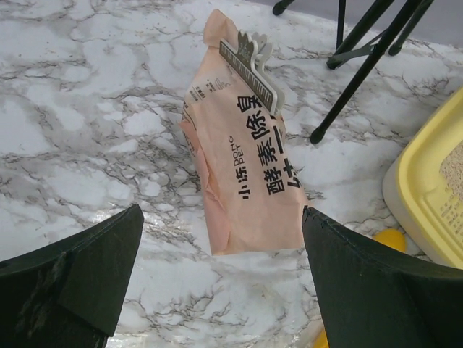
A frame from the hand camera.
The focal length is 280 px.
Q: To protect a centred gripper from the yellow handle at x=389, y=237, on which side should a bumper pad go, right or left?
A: right
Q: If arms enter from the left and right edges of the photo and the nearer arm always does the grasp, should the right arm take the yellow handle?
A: yes
